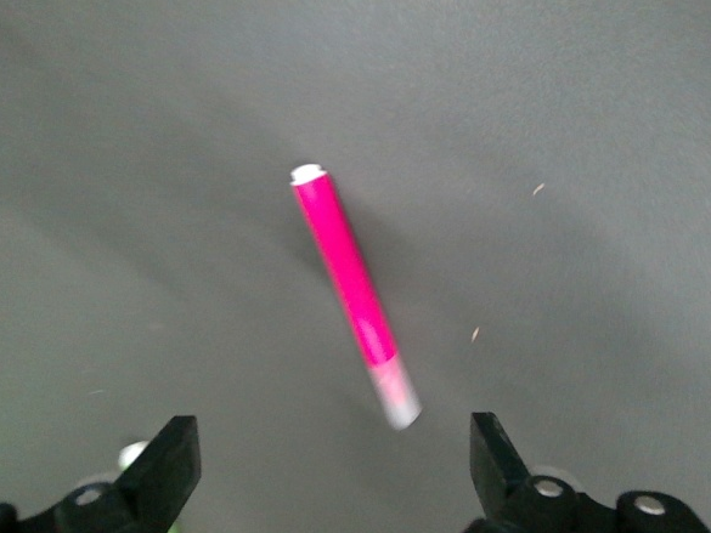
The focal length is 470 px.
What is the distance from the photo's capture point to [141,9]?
0.207 meters

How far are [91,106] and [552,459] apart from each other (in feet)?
0.941

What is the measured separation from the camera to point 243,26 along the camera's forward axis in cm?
20.0

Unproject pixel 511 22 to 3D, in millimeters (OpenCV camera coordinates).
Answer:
(60, -94, 178)

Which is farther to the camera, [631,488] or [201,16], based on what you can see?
[631,488]

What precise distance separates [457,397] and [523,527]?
14.8cm

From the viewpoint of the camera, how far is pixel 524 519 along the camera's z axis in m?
0.094

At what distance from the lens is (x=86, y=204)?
246 millimetres

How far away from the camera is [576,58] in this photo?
177 millimetres

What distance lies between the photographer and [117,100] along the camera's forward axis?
0.224 meters

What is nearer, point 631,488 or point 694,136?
point 694,136

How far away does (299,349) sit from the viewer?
0.247 m

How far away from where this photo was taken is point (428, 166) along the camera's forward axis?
202 mm

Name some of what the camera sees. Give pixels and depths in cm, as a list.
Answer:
- pink marker (350, 289): 21.6 cm

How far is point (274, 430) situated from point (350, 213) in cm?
13.6

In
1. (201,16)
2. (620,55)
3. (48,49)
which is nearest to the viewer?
(620,55)

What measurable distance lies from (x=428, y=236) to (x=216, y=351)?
0.132m

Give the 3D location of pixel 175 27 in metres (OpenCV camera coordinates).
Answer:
(-0.079, -0.105, 0.207)
